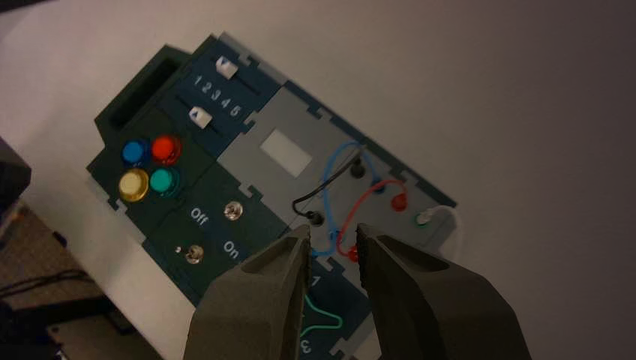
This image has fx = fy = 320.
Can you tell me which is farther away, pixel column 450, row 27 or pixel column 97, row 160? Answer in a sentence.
Between pixel column 450, row 27 and pixel column 97, row 160, the greater distance from the camera belongs to pixel column 450, row 27.
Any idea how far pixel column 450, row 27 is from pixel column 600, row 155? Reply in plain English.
Straight-line distance, pixel column 450, row 27 to pixel column 600, row 155: 22.6 centimetres.
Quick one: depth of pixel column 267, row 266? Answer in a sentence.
In this image, the depth of pixel column 267, row 266 is roughly 9.2 centimetres.
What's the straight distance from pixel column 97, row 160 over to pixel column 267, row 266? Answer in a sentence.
The actual distance between pixel column 97, row 160 and pixel column 267, row 266 is close to 33.0 centimetres.
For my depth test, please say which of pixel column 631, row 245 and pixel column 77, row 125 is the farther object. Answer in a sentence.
Between pixel column 77, row 125 and pixel column 631, row 245, the one that lies farther from the camera is pixel column 77, row 125.
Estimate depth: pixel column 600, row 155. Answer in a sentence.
The z-distance from the camera to pixel column 600, row 155 is 34.1 centimetres.
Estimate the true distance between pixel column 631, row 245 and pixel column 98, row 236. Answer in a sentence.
distance from pixel column 631, row 245 to pixel column 98, row 236 is roughly 60.6 centimetres
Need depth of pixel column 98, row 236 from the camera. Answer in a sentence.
In camera coordinates, pixel column 98, row 236 has a depth of 41.2 centimetres.
